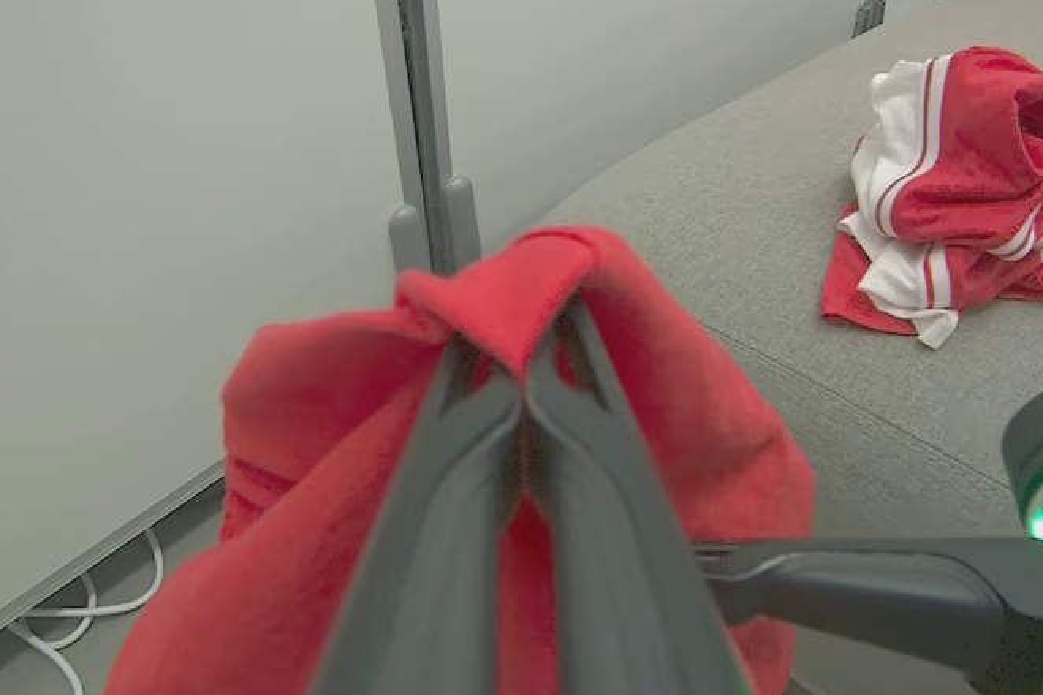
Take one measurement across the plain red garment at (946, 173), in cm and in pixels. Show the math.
Physical size ≈ 15.5 cm
Edge pixels: (920, 61), (978, 305)
Size in the image = √((978 − 920)² + (305 − 61)²) = 251 px
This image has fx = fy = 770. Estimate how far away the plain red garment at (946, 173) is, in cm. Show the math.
Distance = focal length × physical size ÷ size in the image = 770 × 15.5 ÷ 251 = 47.5 cm
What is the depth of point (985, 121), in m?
0.429
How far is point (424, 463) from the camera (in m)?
0.074
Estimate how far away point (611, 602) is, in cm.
6.0
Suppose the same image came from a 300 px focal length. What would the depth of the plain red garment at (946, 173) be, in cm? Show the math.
Distance = focal length × physical size ÷ size in the image = 300 × 15.5 ÷ 251 = 18.5 cm
